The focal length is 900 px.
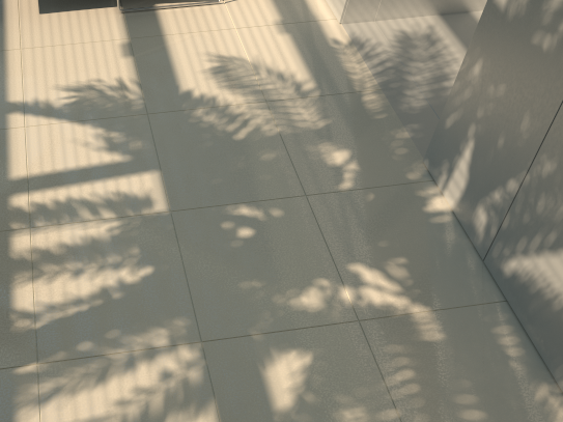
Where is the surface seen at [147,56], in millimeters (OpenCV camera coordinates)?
(-997, -1122, 6961)

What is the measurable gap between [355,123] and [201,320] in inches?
84.8

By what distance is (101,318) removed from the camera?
15.2 feet

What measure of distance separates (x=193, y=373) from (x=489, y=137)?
6.95 feet

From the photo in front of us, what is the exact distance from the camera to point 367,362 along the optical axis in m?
4.42

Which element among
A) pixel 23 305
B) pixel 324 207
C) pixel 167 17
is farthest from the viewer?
pixel 167 17

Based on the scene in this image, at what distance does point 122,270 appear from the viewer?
195 inches

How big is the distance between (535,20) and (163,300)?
235 centimetres

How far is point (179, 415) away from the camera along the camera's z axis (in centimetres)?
410

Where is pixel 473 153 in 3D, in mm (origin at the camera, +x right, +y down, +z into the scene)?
(1073, -303, 5306)

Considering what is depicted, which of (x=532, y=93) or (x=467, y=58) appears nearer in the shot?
(x=532, y=93)

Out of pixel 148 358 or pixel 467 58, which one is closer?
pixel 148 358

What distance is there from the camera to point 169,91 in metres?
6.54

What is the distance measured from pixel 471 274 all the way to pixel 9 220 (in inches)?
104

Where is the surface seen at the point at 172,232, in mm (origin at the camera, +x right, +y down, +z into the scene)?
(-626, 125, 5231)

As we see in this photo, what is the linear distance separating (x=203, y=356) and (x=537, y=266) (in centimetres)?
172

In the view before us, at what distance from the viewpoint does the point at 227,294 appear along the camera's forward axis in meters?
4.80

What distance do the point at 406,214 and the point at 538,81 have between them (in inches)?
41.9

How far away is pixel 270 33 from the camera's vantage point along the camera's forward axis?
7.29m

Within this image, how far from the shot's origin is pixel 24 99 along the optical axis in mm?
6426

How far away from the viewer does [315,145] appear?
19.7 feet

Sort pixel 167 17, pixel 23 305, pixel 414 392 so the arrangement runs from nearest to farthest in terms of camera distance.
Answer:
pixel 414 392 < pixel 23 305 < pixel 167 17

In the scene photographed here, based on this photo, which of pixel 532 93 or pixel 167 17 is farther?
pixel 167 17
